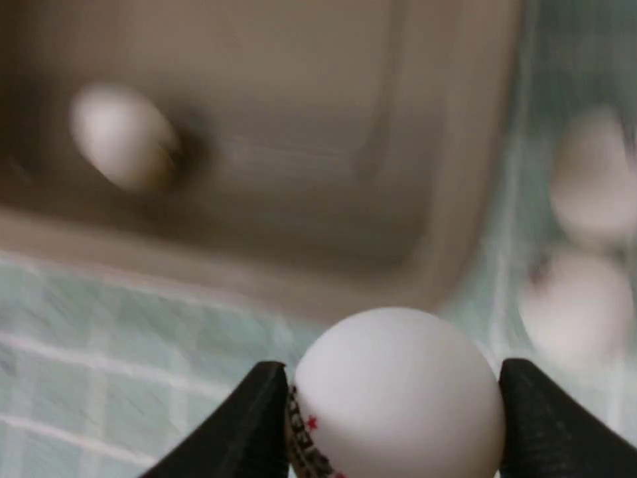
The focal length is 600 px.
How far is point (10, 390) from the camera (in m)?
0.301
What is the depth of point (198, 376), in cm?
27.0
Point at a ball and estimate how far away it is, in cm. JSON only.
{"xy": [396, 407], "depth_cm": 9.0}
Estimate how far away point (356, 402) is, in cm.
9.0
